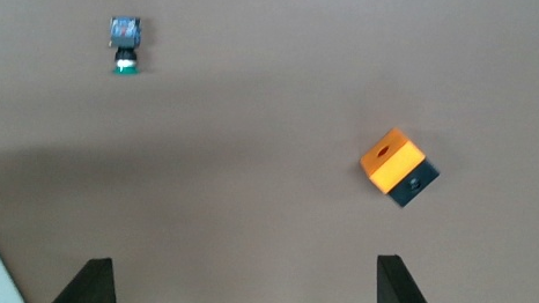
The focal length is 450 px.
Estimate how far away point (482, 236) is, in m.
0.702
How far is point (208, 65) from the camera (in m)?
0.649
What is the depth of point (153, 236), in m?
0.705
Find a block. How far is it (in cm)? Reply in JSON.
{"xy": [394, 163], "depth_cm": 59.6}
